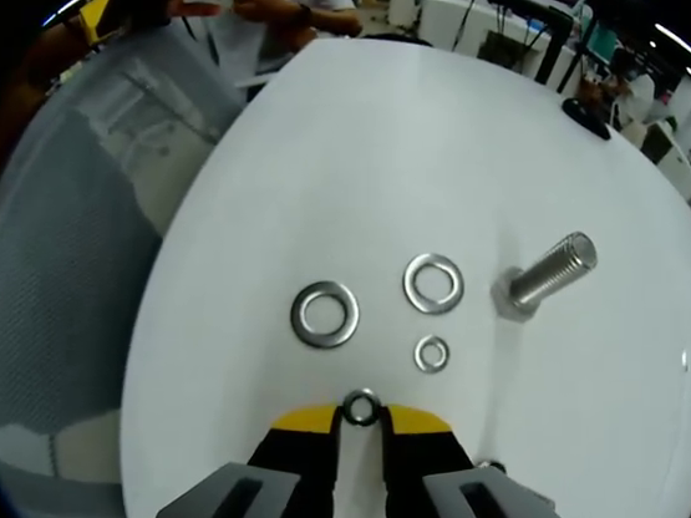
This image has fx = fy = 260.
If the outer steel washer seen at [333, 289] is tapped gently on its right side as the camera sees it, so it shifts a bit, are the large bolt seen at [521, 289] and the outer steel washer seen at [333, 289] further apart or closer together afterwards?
further apart

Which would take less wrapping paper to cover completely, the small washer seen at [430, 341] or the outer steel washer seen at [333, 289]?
the small washer

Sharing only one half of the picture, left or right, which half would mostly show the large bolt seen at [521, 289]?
right

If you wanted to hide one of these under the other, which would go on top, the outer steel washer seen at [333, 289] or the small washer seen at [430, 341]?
the outer steel washer

